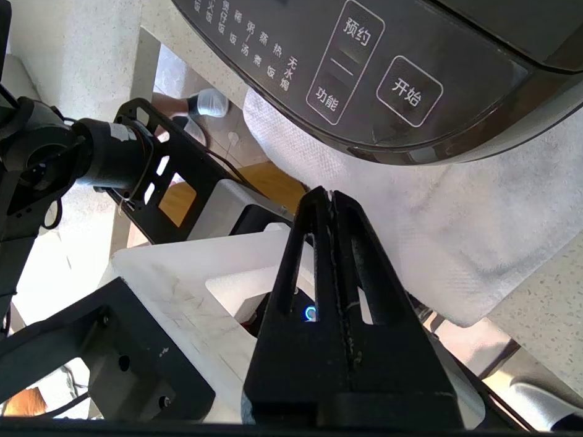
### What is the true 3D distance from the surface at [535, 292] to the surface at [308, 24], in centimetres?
about 30.0 centimetres

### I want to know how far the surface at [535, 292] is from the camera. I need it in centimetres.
about 33.8 centimetres

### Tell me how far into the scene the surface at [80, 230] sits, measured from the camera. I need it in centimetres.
about 87.7 centimetres

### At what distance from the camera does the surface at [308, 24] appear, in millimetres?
about 166 millimetres

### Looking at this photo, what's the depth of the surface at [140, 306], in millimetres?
about 230 millimetres

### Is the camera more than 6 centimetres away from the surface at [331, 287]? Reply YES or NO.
YES

